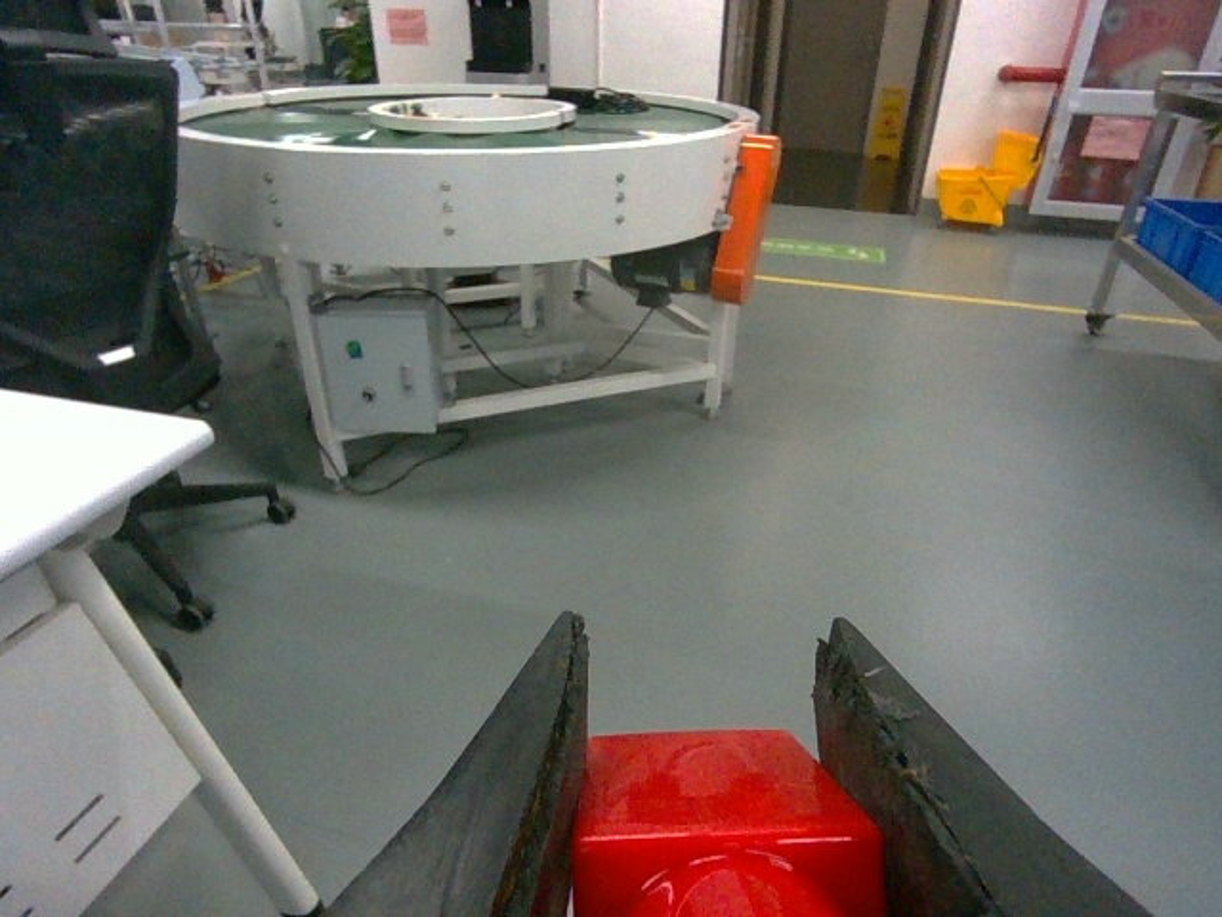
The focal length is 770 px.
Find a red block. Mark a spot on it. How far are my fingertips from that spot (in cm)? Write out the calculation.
Where the fingertips would meet: at (688, 650), depth ≈ 10.1 cm
Red block: at (715, 814), depth ≈ 7.8 cm
Forward = object depth - fingertip depth = 7.8 - 10.1 = -2.3 cm
Right of the fingertips ≈ 0.1 cm
Down from the fingertips ≈ 1.2 cm
Distance = √(forward² + right² + down²) = √((-2.3)² + 0.1² + 1.2²) = 2.6 cm
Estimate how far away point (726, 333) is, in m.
2.486
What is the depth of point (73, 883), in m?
0.771
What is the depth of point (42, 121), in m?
1.162
